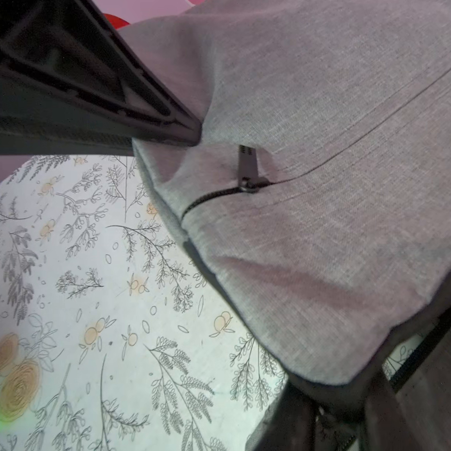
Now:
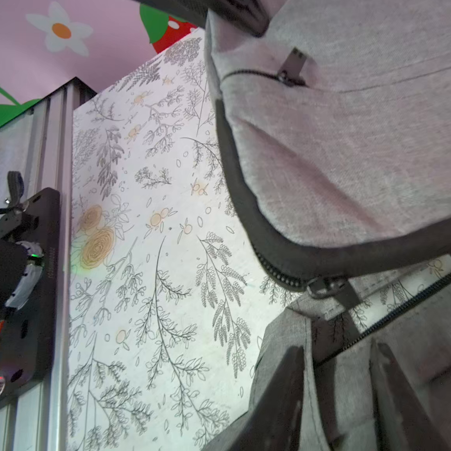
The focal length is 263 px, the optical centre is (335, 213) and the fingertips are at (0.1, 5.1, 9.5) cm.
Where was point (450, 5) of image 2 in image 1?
[370, 53]
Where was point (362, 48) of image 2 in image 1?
[306, 121]
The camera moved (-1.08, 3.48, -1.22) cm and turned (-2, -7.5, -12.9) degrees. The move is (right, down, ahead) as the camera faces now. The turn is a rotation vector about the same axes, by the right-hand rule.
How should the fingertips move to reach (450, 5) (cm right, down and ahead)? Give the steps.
Match in image 1: (370, 53)
Lens distortion: small
Corrected for the turn = (370, 53) rotated by (2, 7.5, 12.9) degrees = (445, 51)
Disparity in y = 51 - 5 = 46 px
Pixels from centre = 51 - 213 = -162 px
Depth = (focal length * move down - pixels from centre * move ahead) / disparity = (263 * 3.48 - (-162) * (-1.22)) / 46 = (915.24 - 197.64) / 46 = 717.6 / 46 = 15.6 cm
Right of the camera ~ 6.8 cm
Down from the camera ~ -11.5 cm
From the fingertips = (right, down, depth) - fingertips = (6.8, -11.5, 15.6) - (0.1, 5.1, 9.5) = (6.7, -16.6, 6.1) cm
Would the fingertips close on that exact spot? no
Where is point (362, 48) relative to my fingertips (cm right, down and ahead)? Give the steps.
Match in image 1: (306, 121)
Lens distortion: small, but non-square pixels can throw off triangulation
Depth ~ 13.8 cm
Right of the camera ~ 1.4 cm
Down from the camera ~ -8.1 cm
From the fingertips = (right, down, depth) - fingertips = (1.4, -8.1, 13.8) - (0.1, 5.1, 9.5) = (1.3, -13.2, 4.3) cm
Would the fingertips close on that exact spot? no
